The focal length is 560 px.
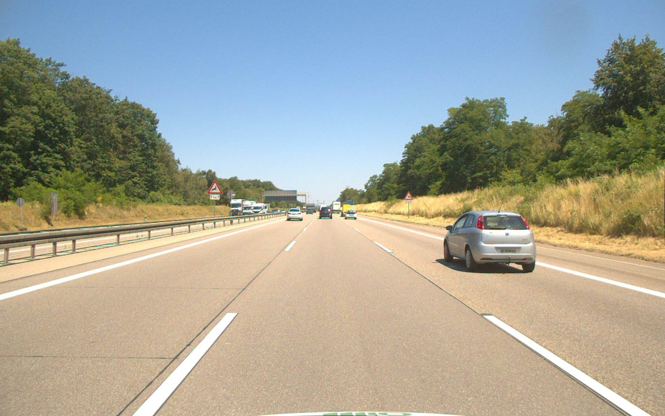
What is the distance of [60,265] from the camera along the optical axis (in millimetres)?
14500

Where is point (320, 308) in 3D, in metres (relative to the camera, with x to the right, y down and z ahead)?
(-0.26, 1.50, 8.53)

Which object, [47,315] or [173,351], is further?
[47,315]

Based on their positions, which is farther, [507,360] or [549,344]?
[549,344]

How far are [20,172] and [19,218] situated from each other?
2478cm

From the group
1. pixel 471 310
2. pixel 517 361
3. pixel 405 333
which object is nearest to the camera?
pixel 517 361

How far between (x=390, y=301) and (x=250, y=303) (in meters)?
2.26

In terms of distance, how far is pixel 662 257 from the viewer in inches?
667

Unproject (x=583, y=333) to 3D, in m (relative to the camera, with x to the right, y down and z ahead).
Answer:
(3.04, 1.51, 6.92)

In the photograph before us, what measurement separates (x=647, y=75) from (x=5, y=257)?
184 feet

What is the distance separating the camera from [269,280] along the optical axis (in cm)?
1165

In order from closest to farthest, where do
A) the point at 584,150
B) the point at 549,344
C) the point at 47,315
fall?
the point at 549,344 → the point at 47,315 → the point at 584,150

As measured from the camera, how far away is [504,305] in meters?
8.85

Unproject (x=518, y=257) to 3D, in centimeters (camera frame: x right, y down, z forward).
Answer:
(398, 111, 1234)

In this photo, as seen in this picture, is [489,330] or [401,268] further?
[401,268]

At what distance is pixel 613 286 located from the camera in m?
11.1

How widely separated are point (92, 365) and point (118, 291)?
4.89 metres

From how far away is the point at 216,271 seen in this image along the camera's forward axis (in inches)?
519

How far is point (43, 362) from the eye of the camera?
5.52 m

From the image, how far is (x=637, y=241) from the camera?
2047 centimetres

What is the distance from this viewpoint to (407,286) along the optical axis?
35.5ft

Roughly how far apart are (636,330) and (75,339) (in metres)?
6.82

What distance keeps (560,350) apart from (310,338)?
9.18 ft
